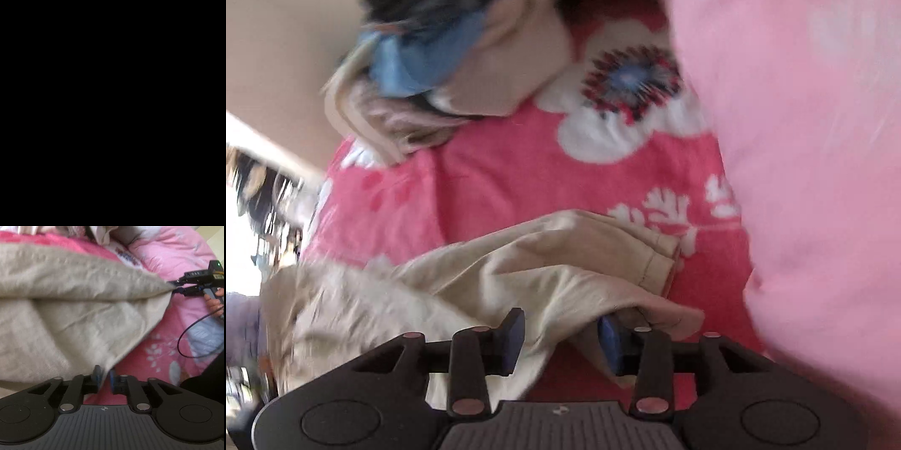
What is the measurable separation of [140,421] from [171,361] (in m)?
0.28

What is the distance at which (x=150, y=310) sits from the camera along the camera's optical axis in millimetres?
255

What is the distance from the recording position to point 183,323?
0.40m

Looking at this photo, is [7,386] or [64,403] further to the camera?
[7,386]

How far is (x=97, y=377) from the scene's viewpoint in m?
0.11

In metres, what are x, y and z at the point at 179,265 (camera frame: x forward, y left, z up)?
(0.385, -0.258, 0.273)

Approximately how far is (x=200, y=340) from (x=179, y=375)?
0.16 m

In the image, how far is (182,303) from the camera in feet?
1.31

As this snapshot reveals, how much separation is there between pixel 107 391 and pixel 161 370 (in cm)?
14.8

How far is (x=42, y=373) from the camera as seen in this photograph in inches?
4.81

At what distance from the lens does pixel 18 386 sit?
0.11 m

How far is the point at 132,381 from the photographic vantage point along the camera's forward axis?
0.309ft

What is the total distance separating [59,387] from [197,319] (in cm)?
44.7

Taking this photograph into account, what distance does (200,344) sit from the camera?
360mm

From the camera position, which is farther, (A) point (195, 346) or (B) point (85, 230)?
(A) point (195, 346)

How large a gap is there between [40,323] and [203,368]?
0.45m

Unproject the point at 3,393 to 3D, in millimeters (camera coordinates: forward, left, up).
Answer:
(92, 115, -60)

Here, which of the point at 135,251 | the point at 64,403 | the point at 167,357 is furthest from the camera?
the point at 135,251

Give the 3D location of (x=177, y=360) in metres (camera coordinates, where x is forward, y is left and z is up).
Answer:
(0.319, -0.179, -0.061)

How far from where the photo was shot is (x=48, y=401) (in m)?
0.06

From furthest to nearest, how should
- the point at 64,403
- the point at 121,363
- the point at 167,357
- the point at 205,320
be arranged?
the point at 205,320, the point at 167,357, the point at 121,363, the point at 64,403

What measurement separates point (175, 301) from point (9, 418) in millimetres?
502

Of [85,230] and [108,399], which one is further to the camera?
[85,230]
